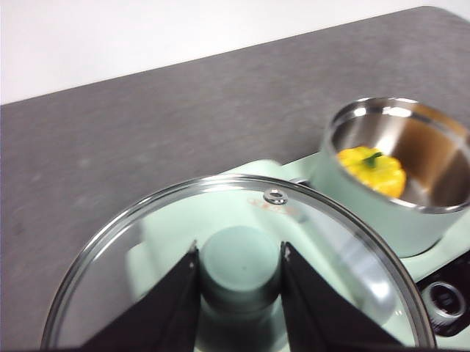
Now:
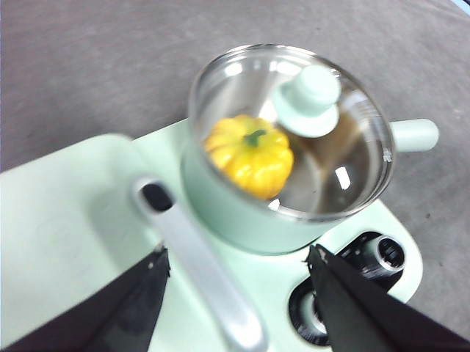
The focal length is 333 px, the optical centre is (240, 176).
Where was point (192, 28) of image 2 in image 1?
[308, 98]
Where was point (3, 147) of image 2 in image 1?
[182, 176]
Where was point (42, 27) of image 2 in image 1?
[205, 102]
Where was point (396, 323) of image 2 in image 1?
on the gripper
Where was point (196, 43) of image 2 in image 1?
[312, 108]
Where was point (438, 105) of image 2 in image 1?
out of view
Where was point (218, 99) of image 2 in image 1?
[344, 132]
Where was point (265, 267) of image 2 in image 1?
hidden
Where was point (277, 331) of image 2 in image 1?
hidden
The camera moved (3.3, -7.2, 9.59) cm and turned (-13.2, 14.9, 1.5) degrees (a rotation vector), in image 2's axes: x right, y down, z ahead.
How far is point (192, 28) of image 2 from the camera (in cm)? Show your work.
In image 1: (308, 98)
Lens distortion: small
Without the rotation = (308, 98) rotated by (13.2, -14.9, -1.5) degrees = (219, 12)
Shift in x = 219 - 192 = 27 px
Pixels from centre = 219 - 240 = -21 px
Depth = (focal length · move right - pixels from centre · move ahead) / shift = (333 · 3.3 - (-21) · 9.59) / 27 = (1098.9 - (-201.39)) / 27 = 1300.29 / 27 = 48.2 cm
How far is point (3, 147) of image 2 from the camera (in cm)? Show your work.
In image 1: (182, 176)
Lens distortion: small
Without the rotation = (182, 176) rotated by (13.2, -14.9, -1.5) degrees = (82, 97)
Shift in x = 82 - 3 = 79 px
Pixels from centre = 82 - 240 = -158 px
Depth = (focal length · move right - pixels from centre · move ahead) / shift = (333 · 3.3 - (-158) · 9.59) / 79 = (1098.9 - (-1515.22)) / 79 = 2614.12 / 79 = 33.1 cm
